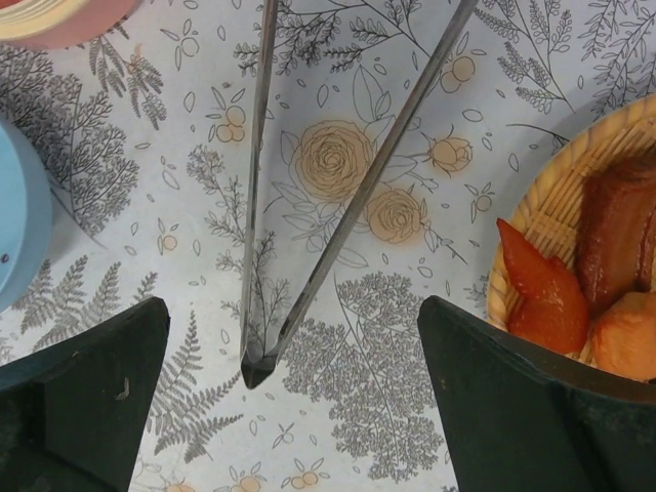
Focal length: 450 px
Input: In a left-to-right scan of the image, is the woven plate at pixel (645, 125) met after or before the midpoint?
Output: After
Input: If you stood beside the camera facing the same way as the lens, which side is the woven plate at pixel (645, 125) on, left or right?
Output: Right
